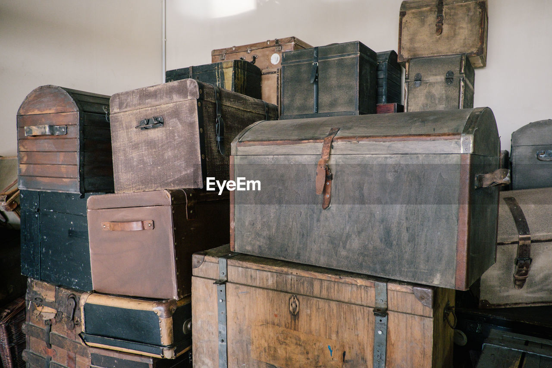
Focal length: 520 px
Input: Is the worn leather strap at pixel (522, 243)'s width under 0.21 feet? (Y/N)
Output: Y.
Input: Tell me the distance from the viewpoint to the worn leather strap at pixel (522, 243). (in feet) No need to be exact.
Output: 6 feet.
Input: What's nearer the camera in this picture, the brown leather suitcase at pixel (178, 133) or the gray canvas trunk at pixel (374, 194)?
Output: The gray canvas trunk.
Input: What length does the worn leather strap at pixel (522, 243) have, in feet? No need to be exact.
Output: 1 foot.
